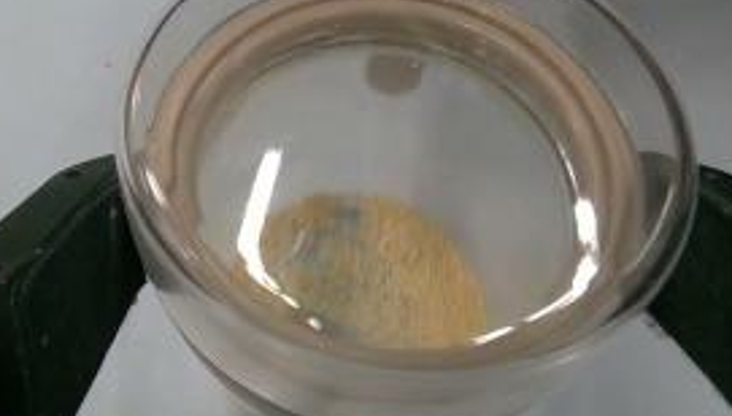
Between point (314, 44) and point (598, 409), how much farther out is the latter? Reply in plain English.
That's about 7.8cm.
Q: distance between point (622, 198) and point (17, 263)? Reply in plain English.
Approximately 7.7cm.
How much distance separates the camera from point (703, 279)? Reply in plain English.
I'd estimate 8.5cm.
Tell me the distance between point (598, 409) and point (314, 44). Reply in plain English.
13.6cm or so.
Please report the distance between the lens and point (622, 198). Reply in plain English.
Its depth is about 8.3cm.
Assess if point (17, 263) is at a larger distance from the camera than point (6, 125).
No
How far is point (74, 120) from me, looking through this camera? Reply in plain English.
I'd say 19.7cm.
